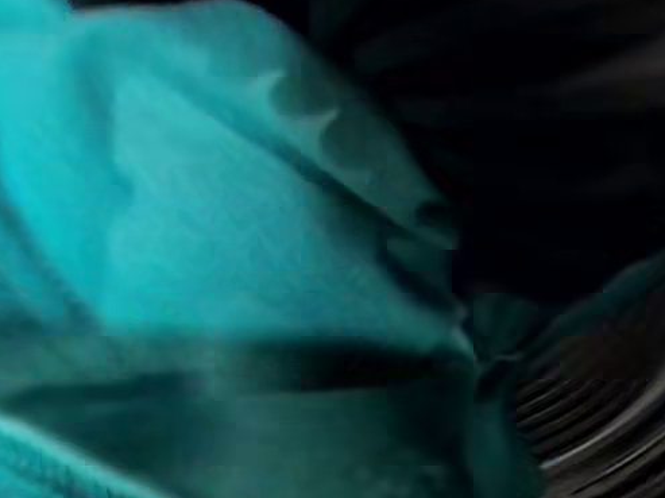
### the camera and the point at (374, 446) less than 8 cm apart? Return a boolean.
true

### Please compute the straight-line distance between the point at (476, 402) and the point at (162, 427). In cm, please.
6

### The point at (115, 437): less than 2.4 cm from camera? Return a boolean.
false

### Give me the depth of the point at (162, 427). In cm, please.
6

### So is the point at (323, 402) further from the camera than 10 cm, would you say? Return a boolean.
false

### depth of the point at (476, 402)
In cm, please.
8

### Estimate, in the real 3D scene, the distance from the point at (323, 402) to the point at (115, 437). In cm, please.
3

### Distance between the point at (89, 398) and the point at (221, 433) please
In cm, please.
2

